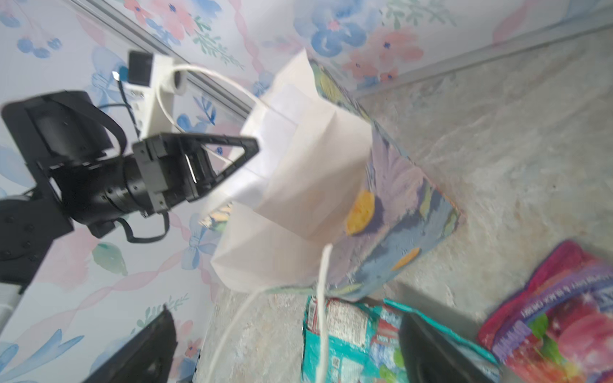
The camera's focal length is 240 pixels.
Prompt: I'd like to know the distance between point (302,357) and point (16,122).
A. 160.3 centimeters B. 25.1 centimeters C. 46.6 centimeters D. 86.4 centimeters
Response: C.

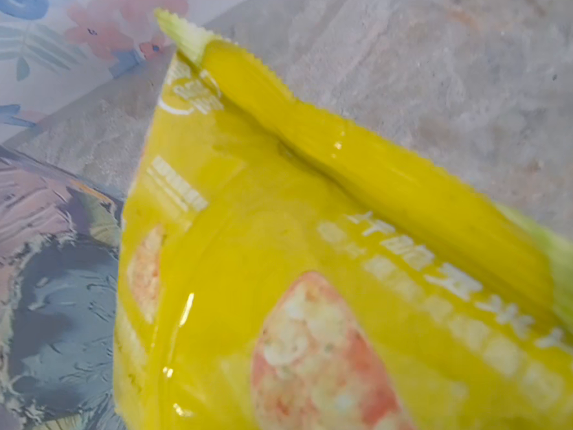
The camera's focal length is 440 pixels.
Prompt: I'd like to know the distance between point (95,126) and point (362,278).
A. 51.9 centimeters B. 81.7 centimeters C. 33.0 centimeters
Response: A.

